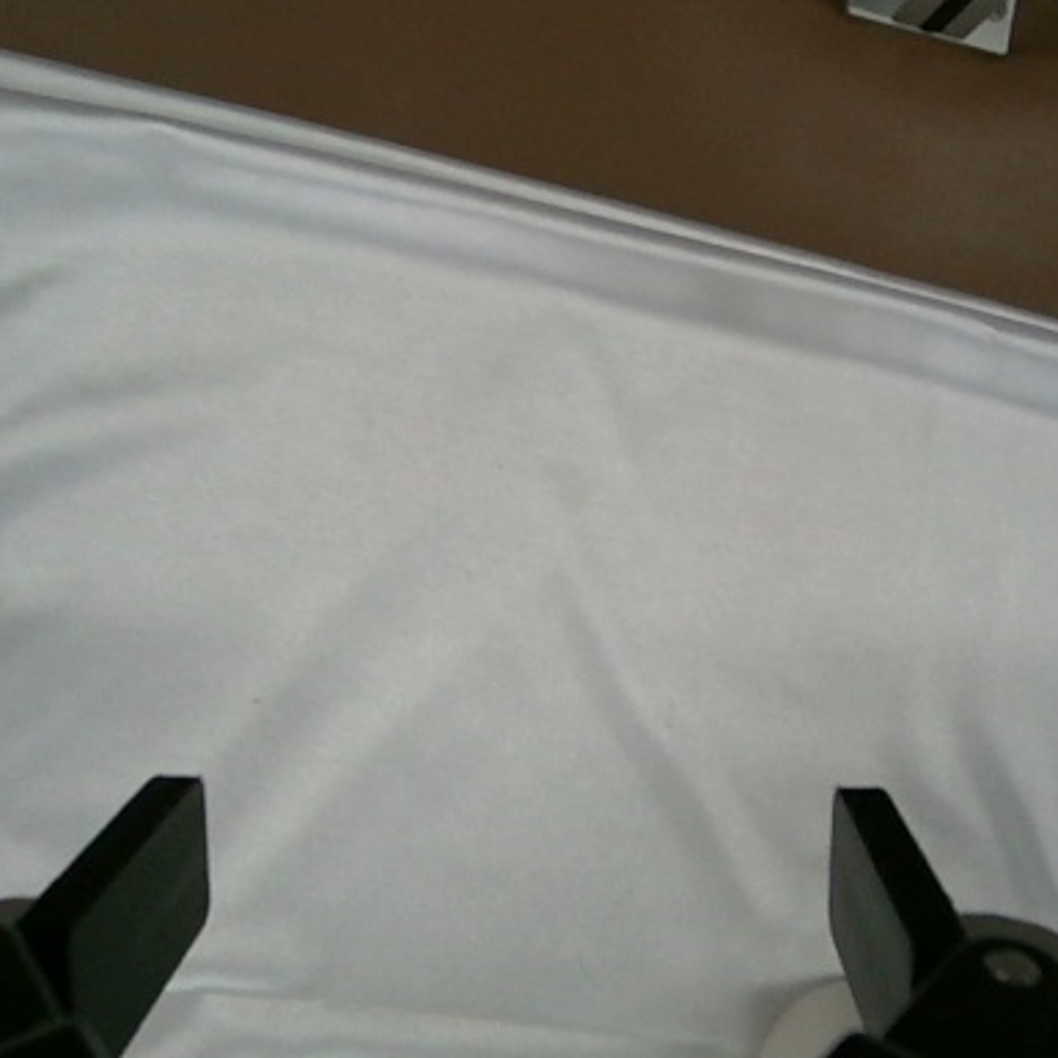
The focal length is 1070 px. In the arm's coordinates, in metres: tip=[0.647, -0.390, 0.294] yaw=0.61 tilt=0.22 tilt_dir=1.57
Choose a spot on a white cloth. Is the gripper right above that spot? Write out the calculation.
White cloth: pixel (509, 529)
Spot straight below the gripper: (479, 642)
Error right in the image ≈ 0.013 m
Error up in the image ≈ 0.048 m
Image right, in the arm's axes = (cos(yaw), sin(yaw)) = (cos(0.61), sin(0.61)) = (0.820, 0.573)
Image up, in the arm's axes = (-sin(yaw), cos(yaw)) = (-0.573, 0.820)
Move = error right * image right + error up * image up = 0.013 * (0.820, 0.573) + 0.048 * (-0.573, 0.820) = (-0.017, 0.047) m
Goal = tip + move = (0.647, -0.390) + (-0.017, 0.047) = (0.630, -0.343) m
Length of the move = sqrt((-0.017)^2 + 0.047^2) = 0.050 m
Lined up (within 0.02 m)? 0.050 >= 0.02, so no
